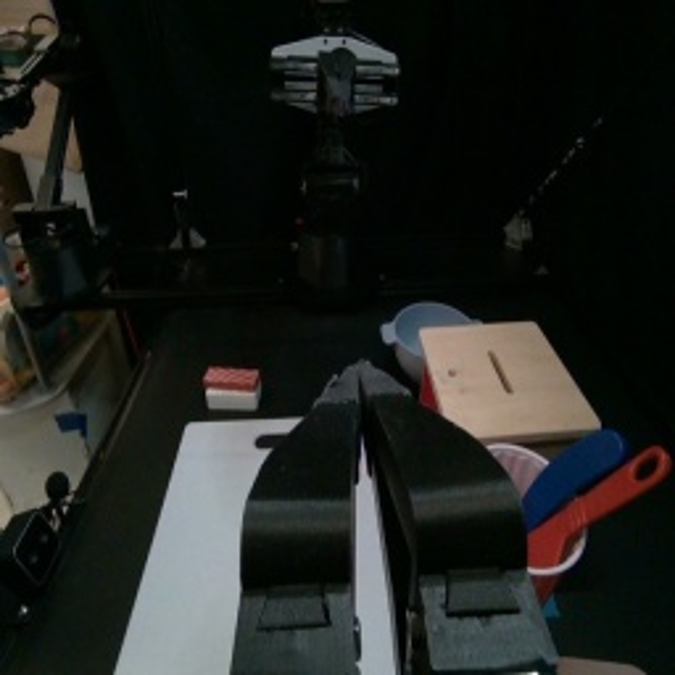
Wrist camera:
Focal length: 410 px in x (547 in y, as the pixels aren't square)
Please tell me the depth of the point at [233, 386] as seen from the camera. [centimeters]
~57.6cm
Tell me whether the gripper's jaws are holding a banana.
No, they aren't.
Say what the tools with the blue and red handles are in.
They are in a round container with a white rim.
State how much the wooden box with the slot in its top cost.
I can't tell what it cost from the photo.
